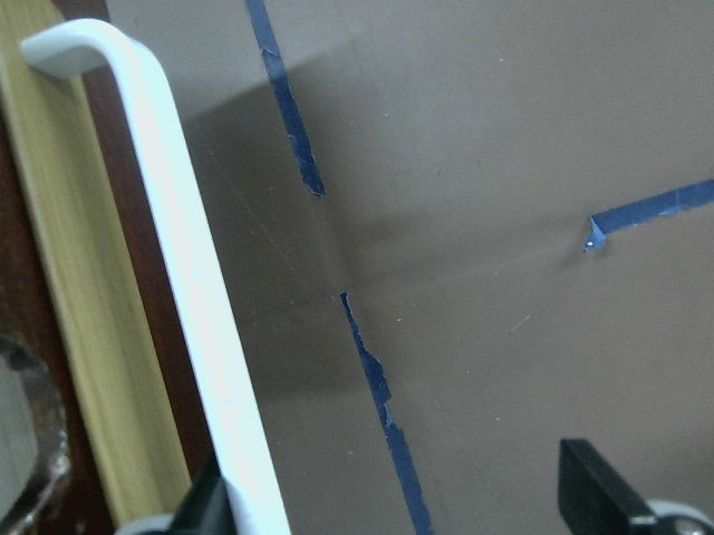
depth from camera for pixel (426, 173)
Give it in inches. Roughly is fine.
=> It's roughly 10in from the lens.
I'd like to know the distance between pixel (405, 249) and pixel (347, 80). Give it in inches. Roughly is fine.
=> Close to 4in.
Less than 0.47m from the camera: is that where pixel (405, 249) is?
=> Yep
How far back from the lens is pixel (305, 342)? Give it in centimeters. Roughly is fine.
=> That's 28cm.
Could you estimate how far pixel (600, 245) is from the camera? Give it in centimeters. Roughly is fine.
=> About 23cm.
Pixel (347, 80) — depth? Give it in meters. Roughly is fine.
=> Around 0.26m.
